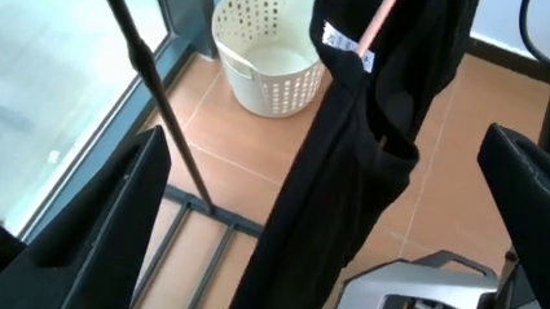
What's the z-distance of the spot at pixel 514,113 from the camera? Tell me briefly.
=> 1.65 m.
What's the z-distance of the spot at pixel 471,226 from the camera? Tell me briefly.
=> 1.45 m.
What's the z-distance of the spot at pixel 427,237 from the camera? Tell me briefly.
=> 1.44 m.
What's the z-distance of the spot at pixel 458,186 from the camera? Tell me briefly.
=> 1.52 m.
